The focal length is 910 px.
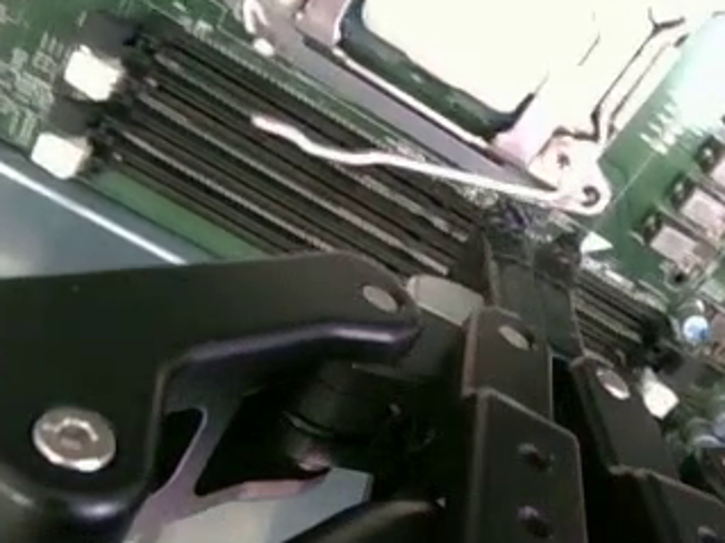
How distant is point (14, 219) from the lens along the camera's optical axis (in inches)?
8.33

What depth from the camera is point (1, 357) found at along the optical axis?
78 millimetres

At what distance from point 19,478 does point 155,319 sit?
2.6 centimetres

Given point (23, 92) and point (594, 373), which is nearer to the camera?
point (594, 373)

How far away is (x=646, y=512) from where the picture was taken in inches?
3.60

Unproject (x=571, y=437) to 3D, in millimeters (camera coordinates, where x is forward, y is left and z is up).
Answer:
(97, -23, -18)

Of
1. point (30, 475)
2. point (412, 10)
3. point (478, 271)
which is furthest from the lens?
point (412, 10)

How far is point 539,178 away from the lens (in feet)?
0.674

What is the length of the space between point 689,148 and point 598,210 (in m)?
0.024

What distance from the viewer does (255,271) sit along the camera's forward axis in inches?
4.21

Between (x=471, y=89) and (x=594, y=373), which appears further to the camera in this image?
(x=471, y=89)

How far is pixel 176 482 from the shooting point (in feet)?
0.307

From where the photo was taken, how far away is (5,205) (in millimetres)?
211

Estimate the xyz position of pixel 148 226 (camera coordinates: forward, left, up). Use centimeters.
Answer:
(22.1, 5.1, 1.0)

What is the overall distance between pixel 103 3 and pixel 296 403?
12.7cm

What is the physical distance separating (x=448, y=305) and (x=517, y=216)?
0.278ft

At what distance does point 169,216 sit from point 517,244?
0.326 ft

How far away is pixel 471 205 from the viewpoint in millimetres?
211

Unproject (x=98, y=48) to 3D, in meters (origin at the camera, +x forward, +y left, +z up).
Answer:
(0.188, 0.052, 0.044)

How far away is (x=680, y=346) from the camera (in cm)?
21.3

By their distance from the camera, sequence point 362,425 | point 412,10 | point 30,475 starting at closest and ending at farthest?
point 30,475, point 362,425, point 412,10

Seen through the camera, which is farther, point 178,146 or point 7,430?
point 178,146
